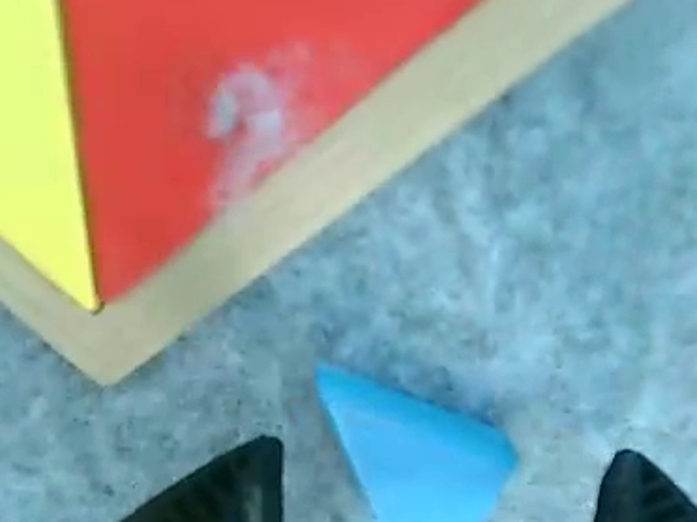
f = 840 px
Input: I'd like the distance from the camera to point (x=418, y=246).
Output: Close to 4.6 inches.
Input: ok so point (x=424, y=45) and point (x=675, y=266), which one is further away from the camera in this shot
Output: Point (x=675, y=266) sits farther back.
Input: Need depth of point (x=90, y=352) from the camera.
Output: Depth: 4.8 inches.
Input: Is point (x=100, y=481) nearer to the camera than point (x=126, y=333), or the other way round?
Output: Point (x=126, y=333), it seems.
Input: Please verify whether the lens is less than 8.3 inches from point (x=195, y=377). True or false?
Output: true
